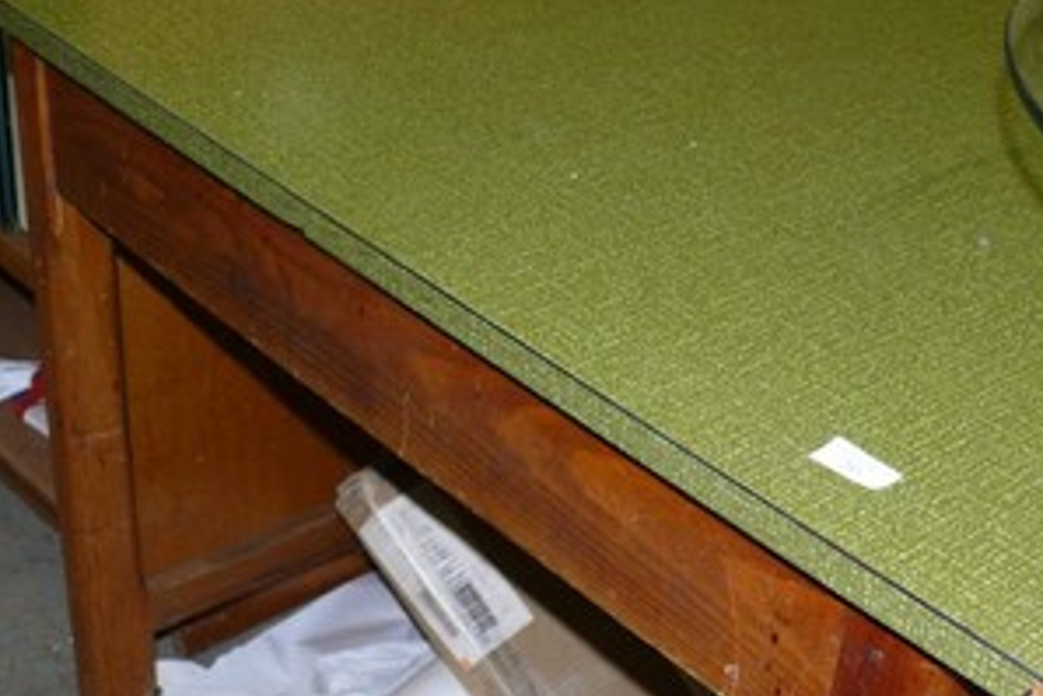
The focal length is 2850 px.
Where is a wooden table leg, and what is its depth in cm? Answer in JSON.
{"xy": [92, 456], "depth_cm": 234.0}
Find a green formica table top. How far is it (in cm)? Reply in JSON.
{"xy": [747, 229], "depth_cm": 190.2}
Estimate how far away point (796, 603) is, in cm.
170.6
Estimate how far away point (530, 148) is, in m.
1.975
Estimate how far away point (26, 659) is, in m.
2.678
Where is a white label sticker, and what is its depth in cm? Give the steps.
Position in the image: (453, 582)
Opposite edges: (386, 505), (502, 641)
Size in pixels = √((502 − 386)² + (641 − 505)²) = 179 px
Physical size ≈ 15.2 cm
Distance = focal length × physical size ÷ size in pixels = 2850 × 15.2 ÷ 179 = 242.0 cm
